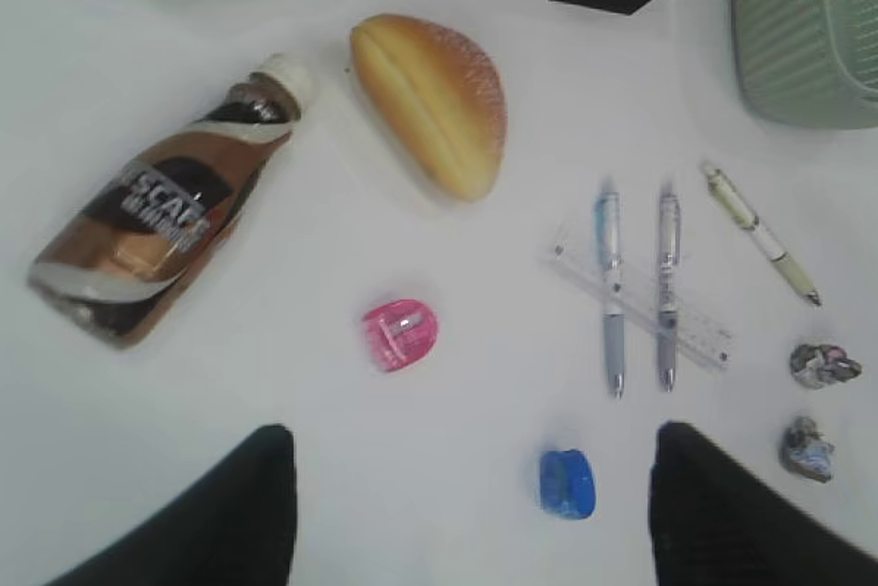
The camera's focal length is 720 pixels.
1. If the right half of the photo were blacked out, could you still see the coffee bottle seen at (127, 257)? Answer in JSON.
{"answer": "yes"}
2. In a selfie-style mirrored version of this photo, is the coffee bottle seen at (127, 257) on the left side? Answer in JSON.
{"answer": "no"}
